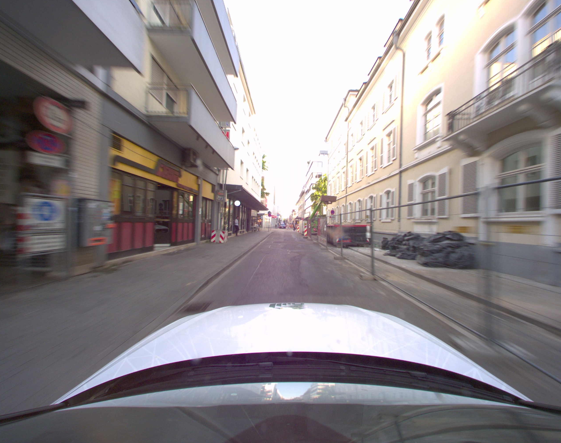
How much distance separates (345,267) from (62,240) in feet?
24.9

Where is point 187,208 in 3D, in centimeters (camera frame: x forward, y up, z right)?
(1072, 66, -460)

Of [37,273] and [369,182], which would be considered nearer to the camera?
[37,273]

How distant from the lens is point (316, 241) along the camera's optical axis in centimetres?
1865

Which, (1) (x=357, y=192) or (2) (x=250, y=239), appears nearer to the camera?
(2) (x=250, y=239)

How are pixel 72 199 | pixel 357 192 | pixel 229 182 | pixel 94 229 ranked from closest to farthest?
1. pixel 72 199
2. pixel 94 229
3. pixel 229 182
4. pixel 357 192

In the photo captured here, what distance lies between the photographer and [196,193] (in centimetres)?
1126

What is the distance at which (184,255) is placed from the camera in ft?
27.5

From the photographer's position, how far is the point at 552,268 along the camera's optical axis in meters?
5.43

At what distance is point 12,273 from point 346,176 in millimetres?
25003

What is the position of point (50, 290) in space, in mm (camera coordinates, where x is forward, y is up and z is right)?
(4048, -1268, -4268)

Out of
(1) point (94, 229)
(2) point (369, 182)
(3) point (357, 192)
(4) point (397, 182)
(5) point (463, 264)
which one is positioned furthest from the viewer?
(3) point (357, 192)

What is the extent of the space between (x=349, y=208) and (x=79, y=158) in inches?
894

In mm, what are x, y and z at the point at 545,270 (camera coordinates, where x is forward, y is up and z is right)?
(5547, -1274, 7023)

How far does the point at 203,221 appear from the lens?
41.6 feet

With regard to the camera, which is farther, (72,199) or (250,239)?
(250,239)

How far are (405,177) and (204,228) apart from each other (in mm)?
12322

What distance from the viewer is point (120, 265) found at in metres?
6.07

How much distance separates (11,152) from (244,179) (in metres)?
17.6

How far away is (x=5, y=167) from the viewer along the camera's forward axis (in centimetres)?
504

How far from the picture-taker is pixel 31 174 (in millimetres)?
4951

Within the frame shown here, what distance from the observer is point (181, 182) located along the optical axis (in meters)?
9.69

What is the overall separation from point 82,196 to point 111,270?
1904mm
